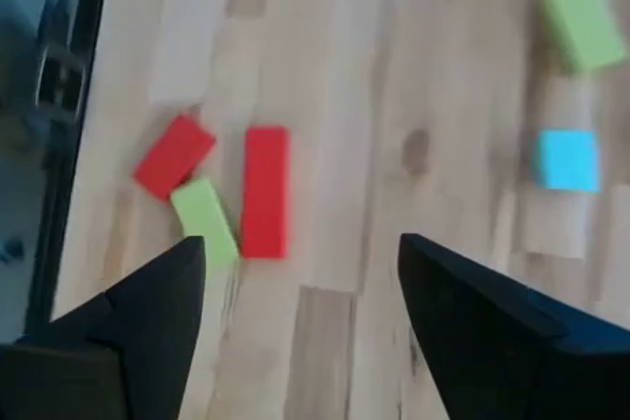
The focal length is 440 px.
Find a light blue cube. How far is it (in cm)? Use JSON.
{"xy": [569, 158], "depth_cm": 27.1}
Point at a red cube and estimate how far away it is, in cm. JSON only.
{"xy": [173, 154], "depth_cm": 32.2}
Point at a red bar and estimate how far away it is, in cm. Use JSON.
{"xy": [266, 192], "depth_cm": 30.8}
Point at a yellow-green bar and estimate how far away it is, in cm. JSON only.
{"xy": [205, 220], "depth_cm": 31.4}
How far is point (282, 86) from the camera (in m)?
0.327
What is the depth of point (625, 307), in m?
0.277
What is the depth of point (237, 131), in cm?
33.0
